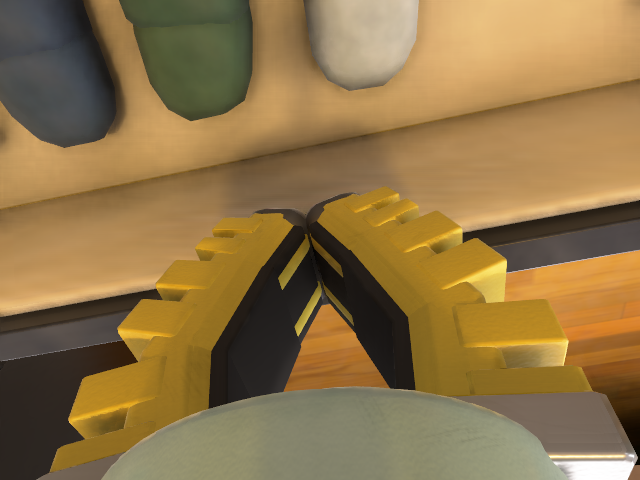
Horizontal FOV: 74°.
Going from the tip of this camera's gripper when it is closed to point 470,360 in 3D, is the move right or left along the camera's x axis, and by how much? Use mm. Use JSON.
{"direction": "right", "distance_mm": 24}

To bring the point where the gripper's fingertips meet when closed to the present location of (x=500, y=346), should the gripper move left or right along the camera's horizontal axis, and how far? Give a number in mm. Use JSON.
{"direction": "right", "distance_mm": 29}

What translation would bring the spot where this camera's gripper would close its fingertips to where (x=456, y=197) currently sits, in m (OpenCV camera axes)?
(0.061, -0.026, 0.066)

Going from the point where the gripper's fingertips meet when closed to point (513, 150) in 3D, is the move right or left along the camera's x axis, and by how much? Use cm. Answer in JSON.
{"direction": "right", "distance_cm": 9.8}

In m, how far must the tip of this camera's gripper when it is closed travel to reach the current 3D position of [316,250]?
0.007

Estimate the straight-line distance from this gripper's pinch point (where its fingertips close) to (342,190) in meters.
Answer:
0.10

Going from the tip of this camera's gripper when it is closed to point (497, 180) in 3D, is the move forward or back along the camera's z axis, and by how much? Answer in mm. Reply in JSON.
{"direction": "forward", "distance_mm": 71}

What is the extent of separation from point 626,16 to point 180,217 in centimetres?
27.6

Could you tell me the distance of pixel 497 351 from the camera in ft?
0.21

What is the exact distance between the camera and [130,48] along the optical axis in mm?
243

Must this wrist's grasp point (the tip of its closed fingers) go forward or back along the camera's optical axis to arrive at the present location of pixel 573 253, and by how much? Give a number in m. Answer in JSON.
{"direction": "forward", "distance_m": 0.049}

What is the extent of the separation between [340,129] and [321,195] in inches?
3.06

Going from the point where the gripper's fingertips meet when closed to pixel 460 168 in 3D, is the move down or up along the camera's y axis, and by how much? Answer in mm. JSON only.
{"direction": "up", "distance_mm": 42}

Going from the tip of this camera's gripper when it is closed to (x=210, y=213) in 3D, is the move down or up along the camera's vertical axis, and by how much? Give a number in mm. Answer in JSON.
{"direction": "up", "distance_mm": 21}

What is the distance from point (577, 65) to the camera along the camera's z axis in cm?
25.5

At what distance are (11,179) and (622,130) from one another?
36.4cm

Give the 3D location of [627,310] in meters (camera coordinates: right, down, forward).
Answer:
(0.801, 0.184, 1.097)

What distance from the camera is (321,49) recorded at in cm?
21.2

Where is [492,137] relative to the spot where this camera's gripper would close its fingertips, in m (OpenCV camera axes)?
(0.095, -0.064, 0.112)

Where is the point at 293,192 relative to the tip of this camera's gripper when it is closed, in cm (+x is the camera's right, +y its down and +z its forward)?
(-1.3, -3.2, 10.4)
